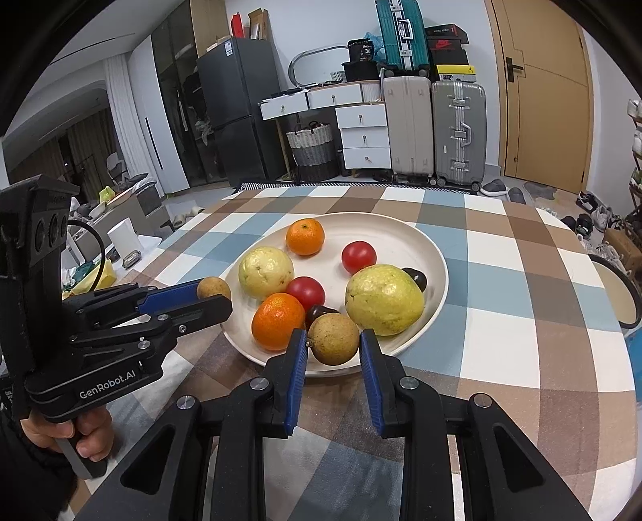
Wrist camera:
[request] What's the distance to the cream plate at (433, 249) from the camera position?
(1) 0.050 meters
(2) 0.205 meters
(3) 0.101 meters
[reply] (2)
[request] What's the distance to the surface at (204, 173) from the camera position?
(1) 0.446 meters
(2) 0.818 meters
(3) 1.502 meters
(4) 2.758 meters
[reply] (4)
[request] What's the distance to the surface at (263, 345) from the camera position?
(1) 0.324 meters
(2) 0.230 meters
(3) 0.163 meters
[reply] (3)
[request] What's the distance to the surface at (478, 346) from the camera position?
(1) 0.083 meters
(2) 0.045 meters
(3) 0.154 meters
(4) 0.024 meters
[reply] (3)
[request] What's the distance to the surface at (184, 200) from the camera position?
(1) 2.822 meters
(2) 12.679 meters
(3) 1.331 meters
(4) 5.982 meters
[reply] (1)
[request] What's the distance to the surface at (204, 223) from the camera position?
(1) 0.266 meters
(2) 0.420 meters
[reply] (2)
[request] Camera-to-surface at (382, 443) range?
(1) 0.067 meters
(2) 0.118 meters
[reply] (2)
